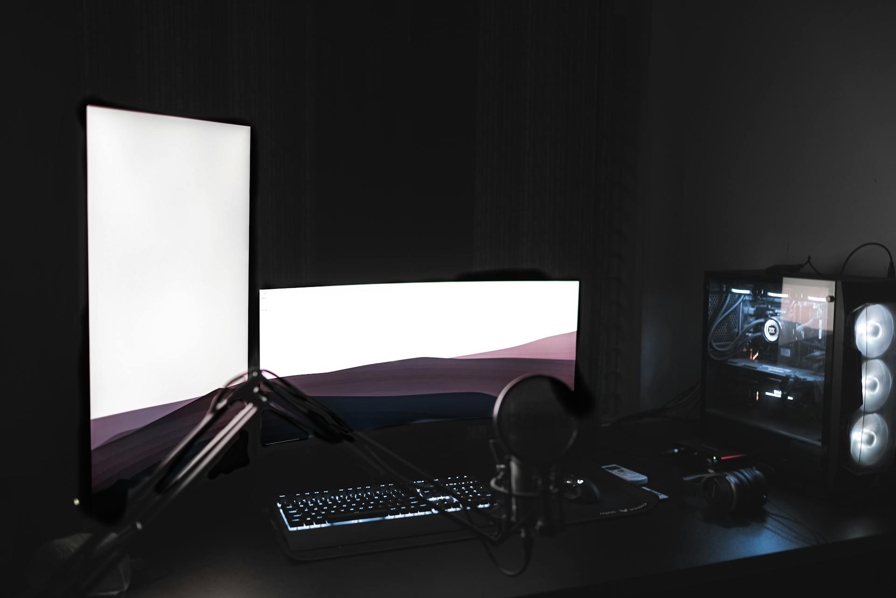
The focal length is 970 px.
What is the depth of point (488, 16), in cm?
259.8
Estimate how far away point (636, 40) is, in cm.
284.7
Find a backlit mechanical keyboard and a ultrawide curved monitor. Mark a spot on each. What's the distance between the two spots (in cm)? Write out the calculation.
Backlit mechanical keyboard: at (375, 512), depth: about 197.6 cm
Ultrawide curved monitor: at (415, 345), depth: about 233.7 cm
Difference in the image plane: about 32.9 cm
Depth difference = 233.7 - 197.6 = 36.1 cm
Straight-line distance = sqrt(difference in the image plane^2 + depth difference^2) = sqrt(32.9^2 + 36.1^2) = 48.8 cm
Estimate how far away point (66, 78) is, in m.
2.10
